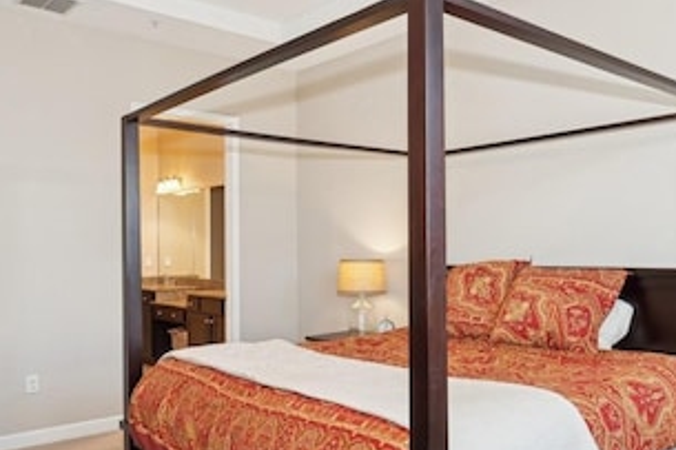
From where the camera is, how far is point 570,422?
200 cm

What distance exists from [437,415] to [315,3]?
376cm

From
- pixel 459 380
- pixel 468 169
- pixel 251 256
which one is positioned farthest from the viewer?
pixel 251 256

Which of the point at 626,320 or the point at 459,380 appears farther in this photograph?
the point at 626,320

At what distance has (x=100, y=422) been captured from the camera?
184 inches

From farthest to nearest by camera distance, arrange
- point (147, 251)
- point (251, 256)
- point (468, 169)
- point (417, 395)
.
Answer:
point (147, 251) > point (251, 256) > point (468, 169) > point (417, 395)

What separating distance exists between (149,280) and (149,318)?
112 cm

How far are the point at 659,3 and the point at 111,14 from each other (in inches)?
131

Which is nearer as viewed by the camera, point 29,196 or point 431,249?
point 431,249

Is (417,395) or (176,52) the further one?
(176,52)

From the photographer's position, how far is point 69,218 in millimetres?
4625

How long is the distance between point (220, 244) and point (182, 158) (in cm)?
140

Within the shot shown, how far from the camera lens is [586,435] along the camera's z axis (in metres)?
2.02

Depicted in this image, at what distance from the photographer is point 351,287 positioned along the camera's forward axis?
476 centimetres

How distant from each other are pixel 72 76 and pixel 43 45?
249 mm

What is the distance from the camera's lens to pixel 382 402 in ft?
6.74

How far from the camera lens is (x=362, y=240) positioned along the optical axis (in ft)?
16.9

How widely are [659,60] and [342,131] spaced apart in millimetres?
2505

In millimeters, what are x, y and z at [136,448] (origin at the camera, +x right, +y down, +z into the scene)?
(-909, 1021, 3047)

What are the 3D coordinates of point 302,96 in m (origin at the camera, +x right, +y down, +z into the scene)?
(-0.28, -1.08, 5.75)

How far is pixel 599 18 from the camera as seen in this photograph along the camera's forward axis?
3.66 metres

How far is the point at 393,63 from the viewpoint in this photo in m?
4.91

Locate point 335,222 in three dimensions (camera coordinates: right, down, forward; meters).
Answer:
(-0.01, -0.01, 5.39)
